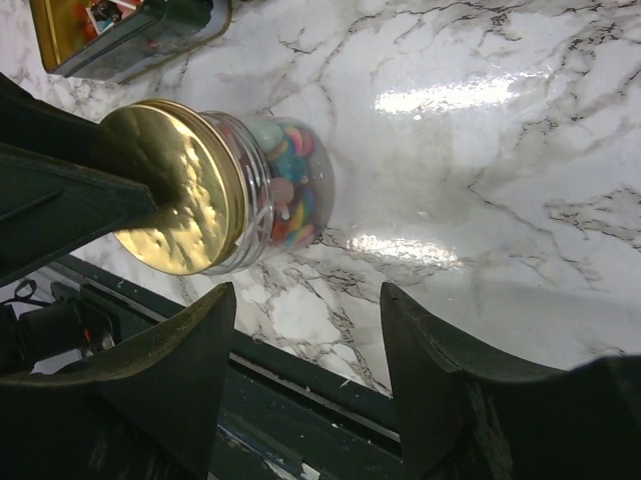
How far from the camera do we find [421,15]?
6.74 inches

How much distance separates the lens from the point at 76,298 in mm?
504

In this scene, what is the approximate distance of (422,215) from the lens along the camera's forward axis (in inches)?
7.44

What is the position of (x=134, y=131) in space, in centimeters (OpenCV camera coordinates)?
(-8.4, -4.9, 17.4)

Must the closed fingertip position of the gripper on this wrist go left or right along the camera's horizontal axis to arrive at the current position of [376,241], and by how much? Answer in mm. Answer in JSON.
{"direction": "right", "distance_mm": 34}

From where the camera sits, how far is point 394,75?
18.4 cm

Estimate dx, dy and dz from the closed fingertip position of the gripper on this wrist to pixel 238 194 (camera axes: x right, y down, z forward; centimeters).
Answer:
(-2.9, -4.0, 1.7)

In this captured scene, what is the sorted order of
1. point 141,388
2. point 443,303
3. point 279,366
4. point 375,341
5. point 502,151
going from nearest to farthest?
point 141,388
point 502,151
point 443,303
point 375,341
point 279,366

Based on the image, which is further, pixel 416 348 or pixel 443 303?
pixel 443 303

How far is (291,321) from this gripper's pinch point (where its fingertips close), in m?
0.118

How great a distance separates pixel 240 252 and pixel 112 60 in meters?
0.203

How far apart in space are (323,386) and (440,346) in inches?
7.39

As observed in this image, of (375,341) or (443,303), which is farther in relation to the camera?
(375,341)

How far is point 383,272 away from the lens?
20.9 cm

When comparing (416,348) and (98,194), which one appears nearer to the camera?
(416,348)

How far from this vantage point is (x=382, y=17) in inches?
7.19

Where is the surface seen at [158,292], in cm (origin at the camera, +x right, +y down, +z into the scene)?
(-15.7, 4.8, 37.3)

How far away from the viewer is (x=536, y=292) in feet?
0.534

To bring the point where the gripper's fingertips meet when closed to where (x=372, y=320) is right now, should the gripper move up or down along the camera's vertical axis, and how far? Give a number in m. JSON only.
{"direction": "down", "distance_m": 0.024}

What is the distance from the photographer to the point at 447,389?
2.73 inches

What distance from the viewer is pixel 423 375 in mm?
86

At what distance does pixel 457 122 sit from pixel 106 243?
0.397 m

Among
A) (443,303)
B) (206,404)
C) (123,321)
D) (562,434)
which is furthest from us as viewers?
(123,321)

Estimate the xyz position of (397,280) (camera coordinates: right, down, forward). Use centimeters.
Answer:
(3.8, 2.0, 20.4)

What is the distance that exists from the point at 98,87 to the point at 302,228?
29.7cm

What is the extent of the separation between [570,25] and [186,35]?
213 mm

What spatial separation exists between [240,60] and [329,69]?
7.2cm
